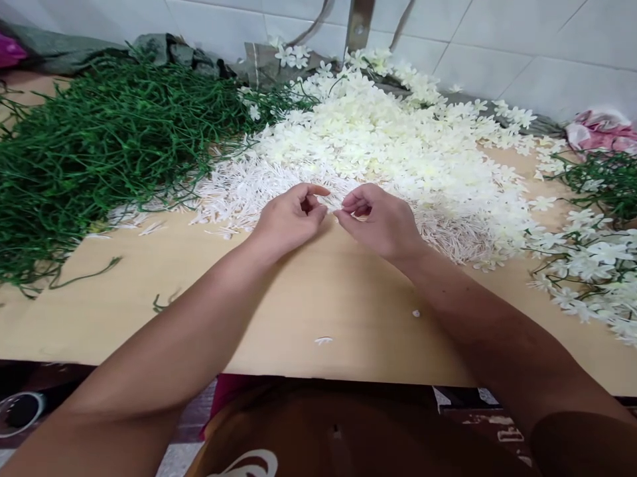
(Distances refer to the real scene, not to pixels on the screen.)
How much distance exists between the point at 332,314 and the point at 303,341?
4.6 centimetres

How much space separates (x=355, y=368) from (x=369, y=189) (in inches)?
9.58

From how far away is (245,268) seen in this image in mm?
199

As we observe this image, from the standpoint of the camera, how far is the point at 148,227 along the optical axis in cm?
28.3

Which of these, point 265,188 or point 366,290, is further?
point 265,188

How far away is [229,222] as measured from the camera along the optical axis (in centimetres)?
28.3

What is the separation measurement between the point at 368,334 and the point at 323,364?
0.198 ft

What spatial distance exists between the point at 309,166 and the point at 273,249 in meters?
0.187

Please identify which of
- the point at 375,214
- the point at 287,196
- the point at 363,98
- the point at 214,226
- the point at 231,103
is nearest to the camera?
the point at 375,214

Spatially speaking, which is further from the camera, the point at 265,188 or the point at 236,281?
the point at 265,188

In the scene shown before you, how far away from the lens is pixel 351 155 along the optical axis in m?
0.313

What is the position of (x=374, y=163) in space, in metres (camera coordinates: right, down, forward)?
(0.092, -0.160, 0.328)

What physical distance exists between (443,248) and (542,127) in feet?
1.472

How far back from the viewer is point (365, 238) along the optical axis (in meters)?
0.203

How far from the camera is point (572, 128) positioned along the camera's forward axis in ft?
1.260

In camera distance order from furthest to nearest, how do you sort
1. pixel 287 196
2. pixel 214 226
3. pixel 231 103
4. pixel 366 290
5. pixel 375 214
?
1. pixel 231 103
2. pixel 214 226
3. pixel 366 290
4. pixel 287 196
5. pixel 375 214

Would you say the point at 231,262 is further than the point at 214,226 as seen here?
No

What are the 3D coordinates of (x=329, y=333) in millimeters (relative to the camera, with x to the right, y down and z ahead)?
(13, 139, 229)

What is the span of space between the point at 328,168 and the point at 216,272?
0.769 feet

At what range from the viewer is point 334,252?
276 mm

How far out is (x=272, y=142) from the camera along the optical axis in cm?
31.1

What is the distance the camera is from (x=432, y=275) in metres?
0.187

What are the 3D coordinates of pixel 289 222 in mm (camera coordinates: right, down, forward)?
(-27, -20, 209)
